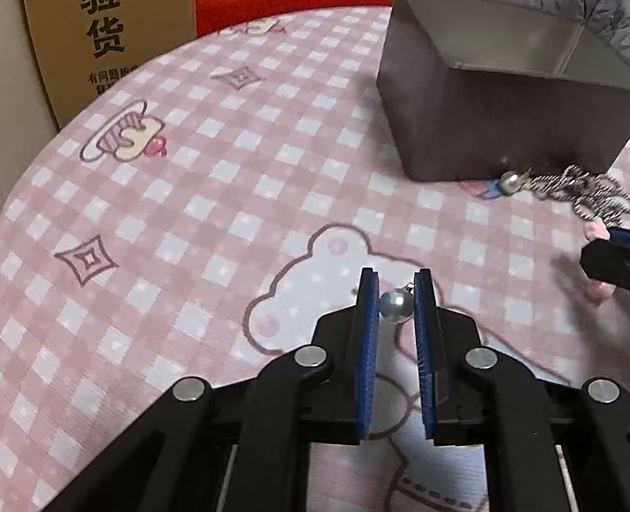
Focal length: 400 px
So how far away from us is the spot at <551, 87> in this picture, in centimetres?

14.1 centimetres

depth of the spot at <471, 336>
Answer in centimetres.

8.9 centimetres

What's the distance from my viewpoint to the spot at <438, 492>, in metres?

0.113 metres

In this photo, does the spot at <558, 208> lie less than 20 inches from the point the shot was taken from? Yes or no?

yes

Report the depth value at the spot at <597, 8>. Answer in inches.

29.5 inches

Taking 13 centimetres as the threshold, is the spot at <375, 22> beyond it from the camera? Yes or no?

yes

